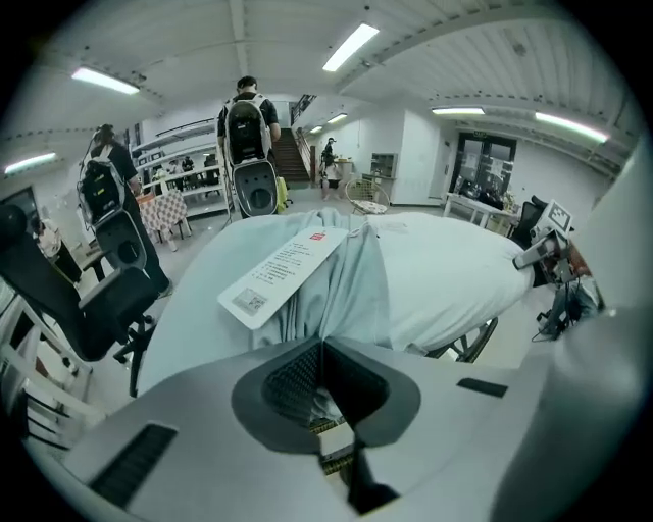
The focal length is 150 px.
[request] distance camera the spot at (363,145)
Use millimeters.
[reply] 3951 mm
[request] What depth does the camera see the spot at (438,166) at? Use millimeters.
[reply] 3461 mm
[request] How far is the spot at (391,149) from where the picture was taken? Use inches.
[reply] 123.6 in
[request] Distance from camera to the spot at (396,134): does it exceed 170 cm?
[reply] Yes
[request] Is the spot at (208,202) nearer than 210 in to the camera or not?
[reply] Yes
